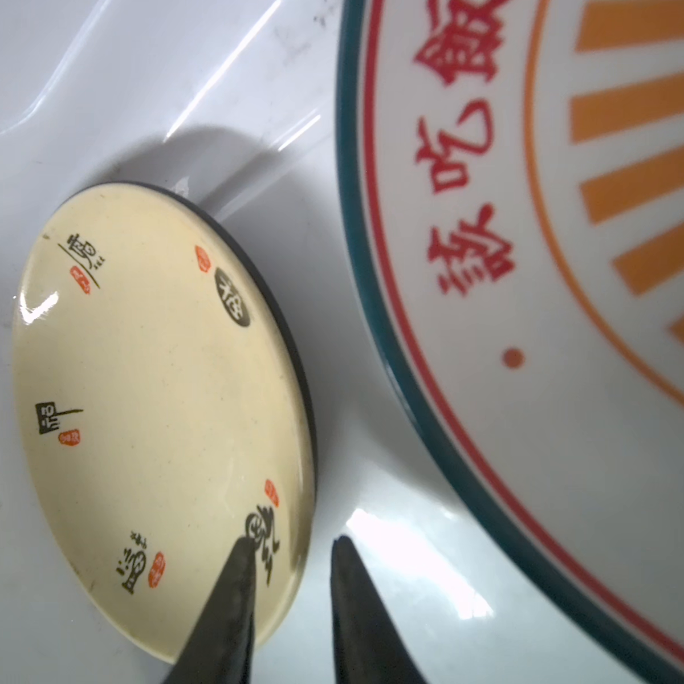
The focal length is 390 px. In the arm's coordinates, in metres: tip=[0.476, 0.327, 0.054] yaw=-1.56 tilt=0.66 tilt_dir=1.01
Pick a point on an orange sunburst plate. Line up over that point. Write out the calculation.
Orange sunburst plate: at (635, 237)
Where the gripper would land: (299, 544)
Gap right in the picture ≈ 0.060 m
Gap up in the picture ≈ 0.069 m
Picture right, in the arm's axes = (cos(yaw), sin(yaw)) = (cos(-1.56), sin(-1.56)) = (0.011, -1.000)
Picture up, in the arm's axes = (-sin(yaw), cos(yaw)) = (1.000, 0.011)
Move = gap right × picture right + gap up × picture up = 0.060 × (0.011, -1.000) + 0.069 × (1.000, 0.011) = (0.070, -0.059) m
Goal = tip + move = (0.476, 0.327) + (0.070, -0.059) = (0.546, 0.268) m
Distance to move = √(0.070² + (-0.059)²) = 0.092 m
Lined up before moving (within 0.02 m)? 0.092 ≥ 0.02, so no
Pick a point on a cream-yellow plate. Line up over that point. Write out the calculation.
Cream-yellow plate: at (155, 385)
Where the gripper would land: (299, 544)
Gap right in the picture ≈ -0.068 m
Gap up in the picture ≈ 0.028 m
Picture right, in the arm's axes = (cos(yaw), sin(yaw)) = (cos(-1.56), sin(-1.56)) = (0.011, -1.000)
Picture up, in the arm's axes = (-sin(yaw), cos(yaw)) = (1.000, 0.011)
Move = gap right × picture right + gap up × picture up = -0.068 × (0.011, -1.000) + 0.028 × (1.000, 0.011) = (0.027, 0.068) m
Goal = tip + move = (0.476, 0.327) + (0.027, 0.068) = (0.503, 0.395) m
Distance to move = √(0.027² + 0.068²) = 0.073 m
Lined up before moving (within 0.02 m)? 0.073 ≥ 0.02, so no
